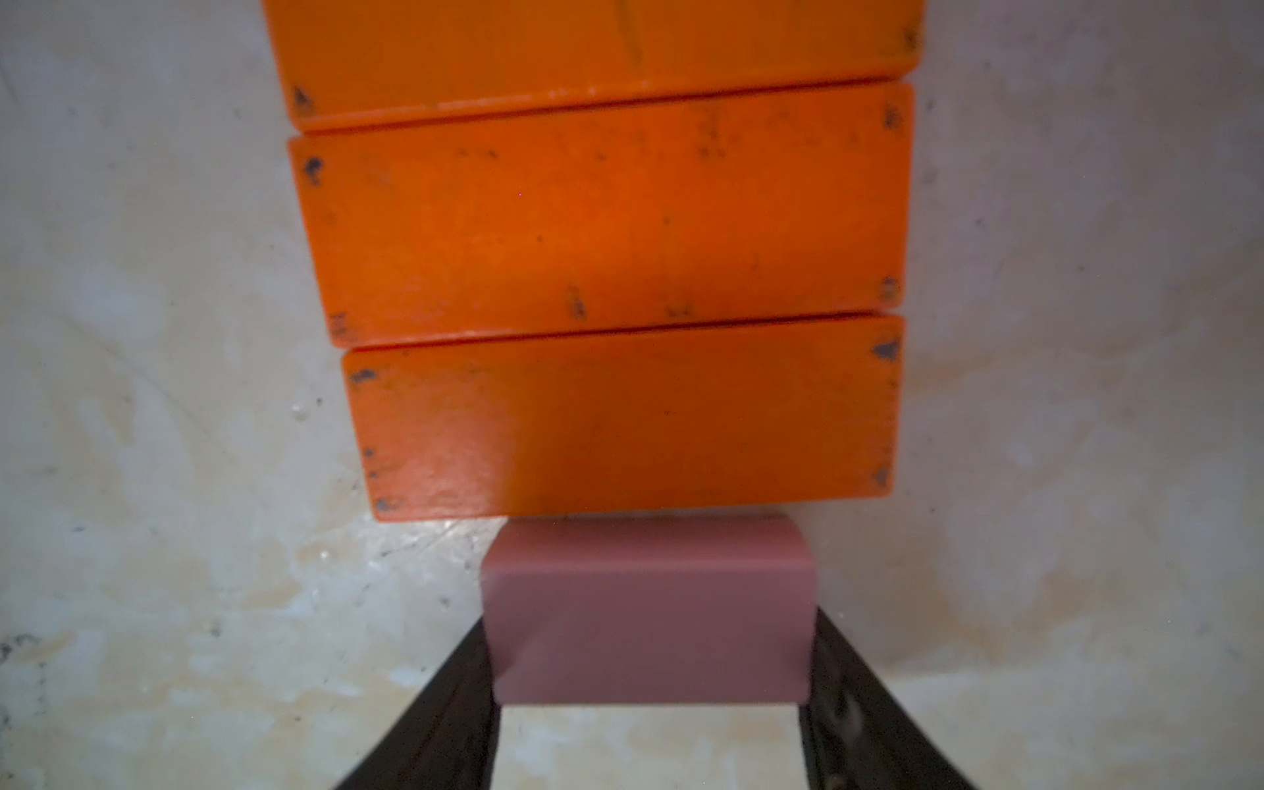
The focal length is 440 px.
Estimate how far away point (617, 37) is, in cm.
6.1
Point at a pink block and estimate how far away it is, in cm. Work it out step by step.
Pixel: (629, 610)
Opposite edges: (484, 610), (816, 610)
Apparent span = 816 - 484 = 332 px
True span ≈ 5.9 cm
Depth = focal length × true span / apparent span = 440 × 5.9 / 332 = 7.8 cm
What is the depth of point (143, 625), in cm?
10.0
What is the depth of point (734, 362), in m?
0.071
